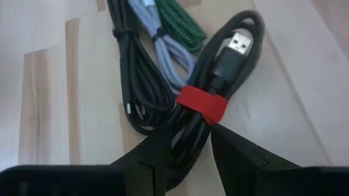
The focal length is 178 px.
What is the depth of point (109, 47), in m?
0.162
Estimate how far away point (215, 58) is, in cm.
11.6
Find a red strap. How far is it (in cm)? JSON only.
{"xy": [201, 104], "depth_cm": 10.3}
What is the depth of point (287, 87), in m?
0.129
